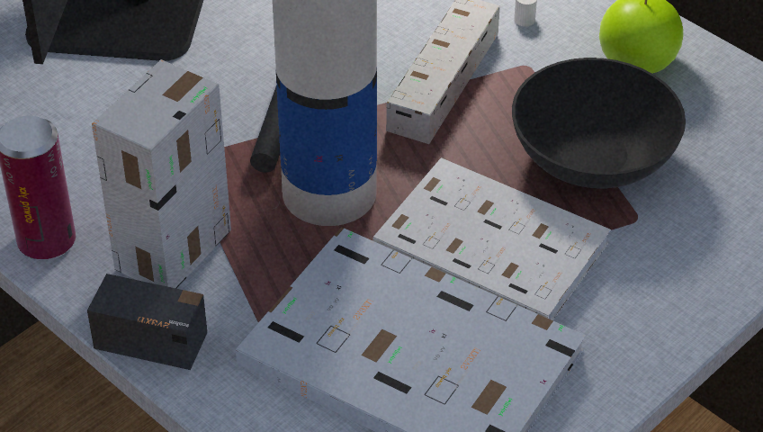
1. How far off is the book at column 408, row 345 from the box at column 148, row 321?
0.22 m.
2. camera to the book at column 408, row 345 distance pls
1.44 m.
3. Find the real distance, not the image one, between the surface at column 310, row 287 and the surface at column 404, row 93.
0.25 m.
4. Check: the box at column 148, row 321 nearer than 0.66 m to camera? Answer yes or no.
No.
